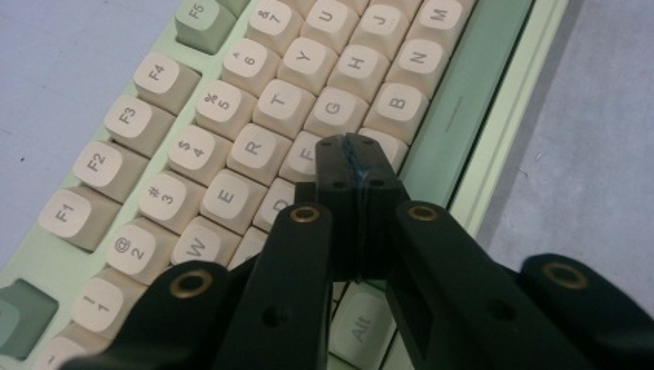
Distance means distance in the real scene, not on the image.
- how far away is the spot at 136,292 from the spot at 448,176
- Around 0.104 meters
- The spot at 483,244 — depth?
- Around 0.121 meters
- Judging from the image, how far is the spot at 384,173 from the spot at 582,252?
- Around 0.084 meters
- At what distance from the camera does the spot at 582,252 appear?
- Around 0.115 meters
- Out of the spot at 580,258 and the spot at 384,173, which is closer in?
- The spot at 384,173
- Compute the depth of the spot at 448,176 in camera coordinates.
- Around 0.103 meters
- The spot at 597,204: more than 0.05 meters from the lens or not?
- Yes
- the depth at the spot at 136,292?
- Around 0.106 meters
